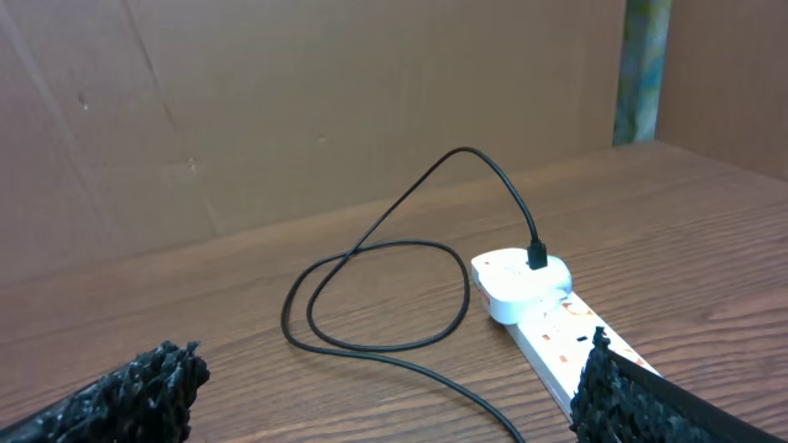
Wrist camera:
Is the white plug block seen at 532,300 to the gripper's left or to its right?

Right, as far as I can tell.

Tell me how far into the scene the white plug block seen at 532,300 sits, measured from the camera.

The camera is 30.6 centimeters from the white plug block seen at 532,300.

